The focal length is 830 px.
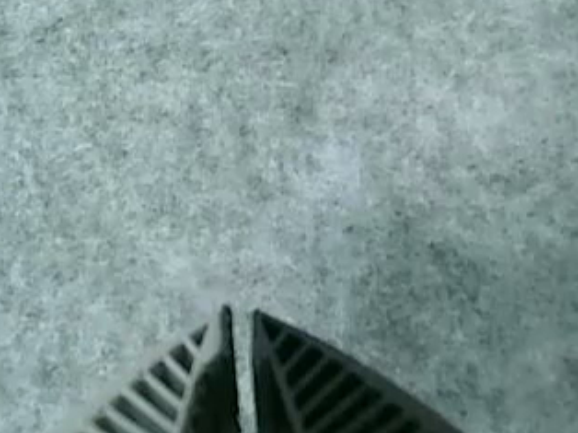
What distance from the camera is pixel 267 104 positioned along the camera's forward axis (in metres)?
0.171

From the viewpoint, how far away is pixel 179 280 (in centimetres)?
16.9

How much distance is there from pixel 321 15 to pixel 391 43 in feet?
0.053

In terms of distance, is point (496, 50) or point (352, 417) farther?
point (496, 50)

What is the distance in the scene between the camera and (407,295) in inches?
6.19

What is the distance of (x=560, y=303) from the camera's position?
0.150 m

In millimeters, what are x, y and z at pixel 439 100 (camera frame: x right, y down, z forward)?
(30, -23, 162)

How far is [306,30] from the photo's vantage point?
0.562 feet

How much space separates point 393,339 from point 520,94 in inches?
2.09

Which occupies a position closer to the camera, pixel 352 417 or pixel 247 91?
pixel 352 417

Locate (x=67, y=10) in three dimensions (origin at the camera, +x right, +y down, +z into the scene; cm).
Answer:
(-4.8, -4.5, 18.5)

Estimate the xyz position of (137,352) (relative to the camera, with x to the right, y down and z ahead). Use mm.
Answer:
(-30, 27, 167)

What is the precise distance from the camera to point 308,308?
16.1cm

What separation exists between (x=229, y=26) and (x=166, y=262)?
51mm

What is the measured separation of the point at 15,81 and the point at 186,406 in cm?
10.7

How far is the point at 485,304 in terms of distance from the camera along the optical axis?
15.3cm

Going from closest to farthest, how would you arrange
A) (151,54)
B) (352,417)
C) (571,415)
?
(352,417)
(571,415)
(151,54)

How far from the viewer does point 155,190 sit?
0.568 feet

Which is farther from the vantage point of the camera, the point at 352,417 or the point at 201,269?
the point at 201,269

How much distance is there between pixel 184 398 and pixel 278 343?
0.019 m

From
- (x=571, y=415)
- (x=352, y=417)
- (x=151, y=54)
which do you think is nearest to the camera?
(x=352, y=417)

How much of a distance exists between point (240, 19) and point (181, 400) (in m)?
0.094

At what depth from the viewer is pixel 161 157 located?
0.572 feet
